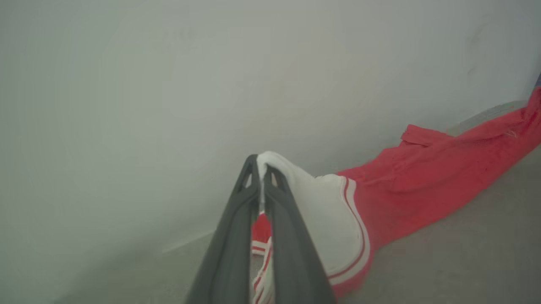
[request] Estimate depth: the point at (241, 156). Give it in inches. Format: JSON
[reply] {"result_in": 17.7}
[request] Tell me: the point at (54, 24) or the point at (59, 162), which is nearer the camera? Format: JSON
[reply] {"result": "point at (54, 24)"}
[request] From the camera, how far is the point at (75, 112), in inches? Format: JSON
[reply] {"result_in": 13.2}
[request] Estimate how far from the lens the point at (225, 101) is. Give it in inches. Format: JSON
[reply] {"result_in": 15.3}
